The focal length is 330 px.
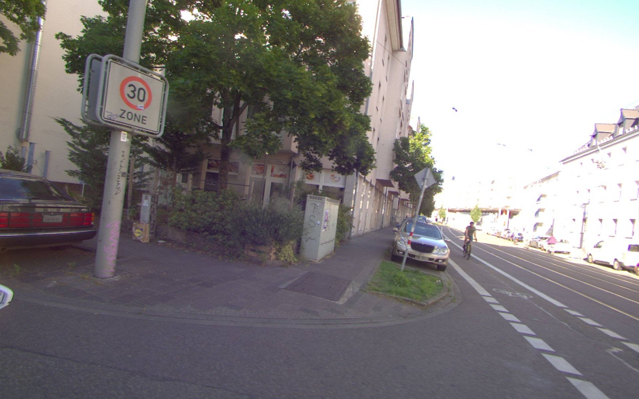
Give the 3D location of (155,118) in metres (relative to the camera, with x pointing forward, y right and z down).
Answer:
(5.34, -2.69, -1.41)

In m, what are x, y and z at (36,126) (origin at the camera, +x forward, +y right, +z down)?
(17.55, -15.20, -4.20)

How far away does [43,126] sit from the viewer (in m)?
17.8

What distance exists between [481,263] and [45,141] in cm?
2347

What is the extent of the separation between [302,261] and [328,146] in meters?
2.82

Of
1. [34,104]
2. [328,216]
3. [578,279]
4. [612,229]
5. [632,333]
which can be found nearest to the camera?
[632,333]

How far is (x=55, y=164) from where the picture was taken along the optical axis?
18609 millimetres

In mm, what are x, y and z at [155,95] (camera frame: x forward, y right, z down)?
(5319, -2681, -1759)

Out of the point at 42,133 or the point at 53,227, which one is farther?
the point at 42,133

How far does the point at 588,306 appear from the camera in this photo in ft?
26.5

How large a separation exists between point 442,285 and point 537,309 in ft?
6.50

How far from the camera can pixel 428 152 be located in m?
22.0

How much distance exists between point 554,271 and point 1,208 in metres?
19.2

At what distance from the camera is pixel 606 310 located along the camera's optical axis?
7.81 m

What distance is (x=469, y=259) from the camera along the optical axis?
630 inches

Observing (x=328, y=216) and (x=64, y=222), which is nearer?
(x=64, y=222)

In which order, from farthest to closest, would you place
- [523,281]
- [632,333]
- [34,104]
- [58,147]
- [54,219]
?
1. [58,147]
2. [34,104]
3. [523,281]
4. [632,333]
5. [54,219]

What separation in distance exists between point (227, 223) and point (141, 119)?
300 centimetres

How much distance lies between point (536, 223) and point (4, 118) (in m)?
77.0

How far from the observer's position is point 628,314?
7.68 m

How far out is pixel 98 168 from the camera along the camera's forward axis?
9285mm

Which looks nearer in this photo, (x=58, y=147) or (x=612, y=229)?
(x=58, y=147)

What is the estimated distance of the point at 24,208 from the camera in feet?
16.6
